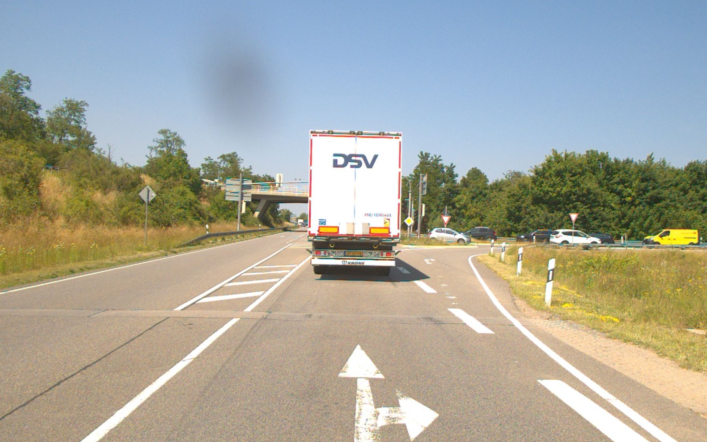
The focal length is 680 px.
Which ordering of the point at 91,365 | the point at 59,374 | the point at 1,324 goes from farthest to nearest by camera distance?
the point at 1,324, the point at 91,365, the point at 59,374

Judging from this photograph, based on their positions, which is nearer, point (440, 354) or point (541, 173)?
point (440, 354)

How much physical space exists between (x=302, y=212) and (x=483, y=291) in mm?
5341

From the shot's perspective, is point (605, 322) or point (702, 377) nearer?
point (702, 377)

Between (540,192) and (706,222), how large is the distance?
18466 millimetres

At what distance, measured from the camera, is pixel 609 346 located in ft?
29.6

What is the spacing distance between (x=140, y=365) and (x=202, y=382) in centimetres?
102

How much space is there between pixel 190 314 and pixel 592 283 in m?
11.6

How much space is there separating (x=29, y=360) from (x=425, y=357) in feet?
14.5

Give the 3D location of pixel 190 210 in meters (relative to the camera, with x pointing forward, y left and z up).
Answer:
(60.54, 14.42, 0.85)

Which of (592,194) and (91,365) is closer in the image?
(91,365)

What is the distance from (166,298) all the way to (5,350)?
5883mm

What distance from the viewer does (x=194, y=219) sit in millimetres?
59601

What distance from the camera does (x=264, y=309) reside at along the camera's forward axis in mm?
12207

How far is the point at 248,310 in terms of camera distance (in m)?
12.0

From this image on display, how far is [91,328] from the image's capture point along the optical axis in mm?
9772

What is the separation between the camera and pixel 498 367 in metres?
7.49

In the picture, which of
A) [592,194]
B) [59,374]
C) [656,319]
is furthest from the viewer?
[592,194]

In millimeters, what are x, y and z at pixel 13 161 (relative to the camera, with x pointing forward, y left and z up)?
(34036, 16812, 2816)

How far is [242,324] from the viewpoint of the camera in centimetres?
1020

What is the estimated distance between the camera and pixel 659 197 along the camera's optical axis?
77220 mm

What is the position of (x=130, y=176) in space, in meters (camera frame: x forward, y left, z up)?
(58.89, 19.07, 3.65)

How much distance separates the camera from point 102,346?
27.3ft
